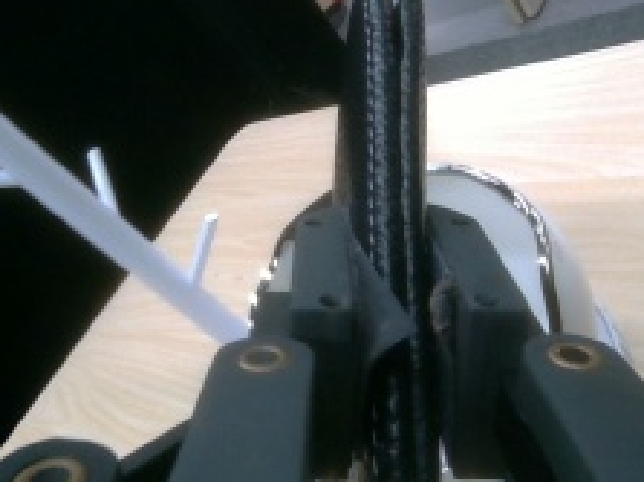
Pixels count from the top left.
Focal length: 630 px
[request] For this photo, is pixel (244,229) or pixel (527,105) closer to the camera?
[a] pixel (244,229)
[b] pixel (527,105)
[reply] b
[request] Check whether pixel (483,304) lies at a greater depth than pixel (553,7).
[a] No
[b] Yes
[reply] a
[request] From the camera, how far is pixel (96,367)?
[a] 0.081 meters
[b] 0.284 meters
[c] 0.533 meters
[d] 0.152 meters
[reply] c
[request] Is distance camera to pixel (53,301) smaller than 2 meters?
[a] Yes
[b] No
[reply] a
